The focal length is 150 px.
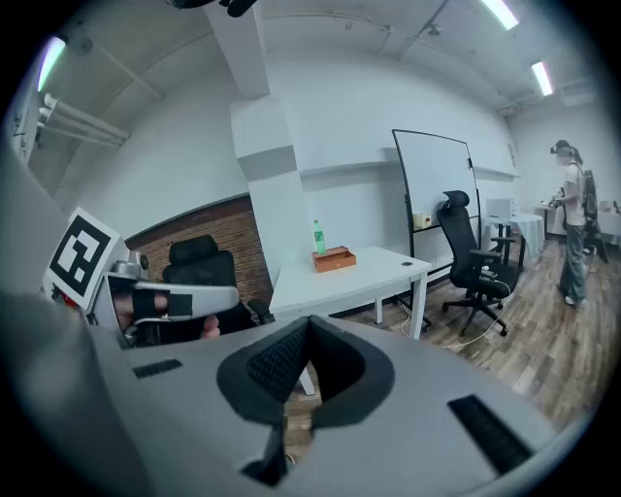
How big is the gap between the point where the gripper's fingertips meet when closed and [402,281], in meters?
0.666

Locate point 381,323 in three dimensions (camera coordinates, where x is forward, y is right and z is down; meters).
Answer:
(1.199, 0.684, 0.737)

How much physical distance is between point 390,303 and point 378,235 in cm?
77.5

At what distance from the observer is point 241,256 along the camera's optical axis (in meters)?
1.298

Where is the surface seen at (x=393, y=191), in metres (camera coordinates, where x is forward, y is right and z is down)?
(1.290, 0.838, -0.535)

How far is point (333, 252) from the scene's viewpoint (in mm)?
982

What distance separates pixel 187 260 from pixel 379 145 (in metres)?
1.771

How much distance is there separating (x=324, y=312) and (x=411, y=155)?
136.6 cm

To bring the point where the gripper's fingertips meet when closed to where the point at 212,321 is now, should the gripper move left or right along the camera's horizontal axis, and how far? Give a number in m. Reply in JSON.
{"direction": "left", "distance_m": 0.106}

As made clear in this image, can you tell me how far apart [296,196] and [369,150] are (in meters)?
0.756

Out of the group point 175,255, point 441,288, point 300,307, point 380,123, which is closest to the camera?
point 300,307

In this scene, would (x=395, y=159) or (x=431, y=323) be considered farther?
(x=395, y=159)

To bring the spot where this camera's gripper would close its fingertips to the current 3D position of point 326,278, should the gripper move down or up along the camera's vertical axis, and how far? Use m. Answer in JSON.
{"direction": "down", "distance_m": 0.118}

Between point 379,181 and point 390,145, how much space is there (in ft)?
1.159

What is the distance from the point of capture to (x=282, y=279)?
34.01 inches

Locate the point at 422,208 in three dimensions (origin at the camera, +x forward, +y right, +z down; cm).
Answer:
(103.7, 95.9, -31.6)

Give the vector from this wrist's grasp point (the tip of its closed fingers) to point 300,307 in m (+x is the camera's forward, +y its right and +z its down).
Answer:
(0.455, -0.029, 0.196)

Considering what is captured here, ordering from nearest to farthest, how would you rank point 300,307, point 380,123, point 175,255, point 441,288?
point 300,307
point 175,255
point 380,123
point 441,288

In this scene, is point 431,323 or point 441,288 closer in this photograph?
point 431,323

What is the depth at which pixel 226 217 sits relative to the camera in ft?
4.038

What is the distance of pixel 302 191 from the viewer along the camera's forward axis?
1070 mm

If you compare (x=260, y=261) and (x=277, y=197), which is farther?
(x=260, y=261)

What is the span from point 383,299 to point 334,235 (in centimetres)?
88.8

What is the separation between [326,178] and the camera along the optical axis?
1234 millimetres

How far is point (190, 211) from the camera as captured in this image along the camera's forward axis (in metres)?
1.108

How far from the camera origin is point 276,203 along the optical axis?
106.9 centimetres

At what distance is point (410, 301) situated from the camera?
1.165 m
